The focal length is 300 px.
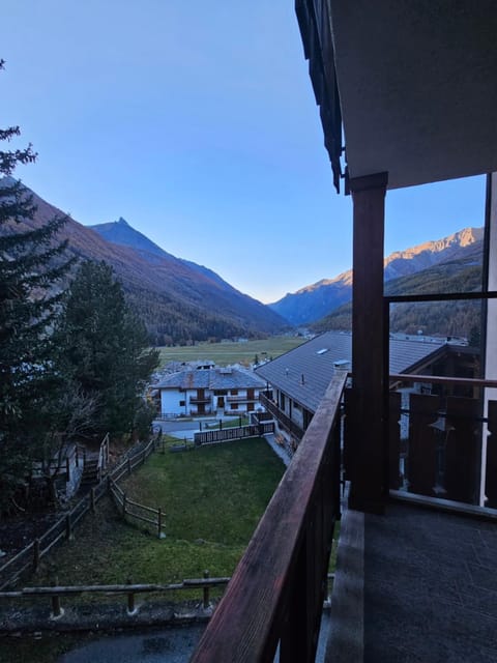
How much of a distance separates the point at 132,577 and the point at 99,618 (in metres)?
1.70

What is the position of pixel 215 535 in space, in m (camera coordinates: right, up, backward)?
(-0.84, -5.27, -7.81)

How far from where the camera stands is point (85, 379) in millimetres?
11672

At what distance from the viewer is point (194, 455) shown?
1370cm

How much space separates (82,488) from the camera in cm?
998

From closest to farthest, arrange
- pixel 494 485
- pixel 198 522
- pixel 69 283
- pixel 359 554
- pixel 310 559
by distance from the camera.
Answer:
pixel 310 559
pixel 359 554
pixel 494 485
pixel 198 522
pixel 69 283

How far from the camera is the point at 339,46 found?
1.02m

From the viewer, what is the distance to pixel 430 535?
1792 millimetres

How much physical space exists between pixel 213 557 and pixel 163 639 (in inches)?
101

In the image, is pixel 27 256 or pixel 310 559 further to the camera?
pixel 27 256

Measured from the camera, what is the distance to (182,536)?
7.80 meters

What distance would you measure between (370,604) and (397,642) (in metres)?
0.18

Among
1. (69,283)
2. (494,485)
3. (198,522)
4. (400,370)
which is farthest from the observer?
(69,283)

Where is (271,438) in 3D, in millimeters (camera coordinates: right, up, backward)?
(1152, -5300, -14930)

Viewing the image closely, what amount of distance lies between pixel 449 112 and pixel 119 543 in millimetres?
9287

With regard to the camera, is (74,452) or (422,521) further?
(74,452)

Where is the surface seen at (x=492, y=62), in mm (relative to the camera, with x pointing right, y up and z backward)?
(877, 967, -1086)

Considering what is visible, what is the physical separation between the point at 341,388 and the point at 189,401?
24606 mm

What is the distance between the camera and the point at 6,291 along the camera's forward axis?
6.34m

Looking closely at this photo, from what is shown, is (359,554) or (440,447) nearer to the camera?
(359,554)

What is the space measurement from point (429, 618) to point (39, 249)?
9.50m

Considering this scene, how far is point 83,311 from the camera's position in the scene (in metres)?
12.0

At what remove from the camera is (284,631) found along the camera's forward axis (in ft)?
2.30
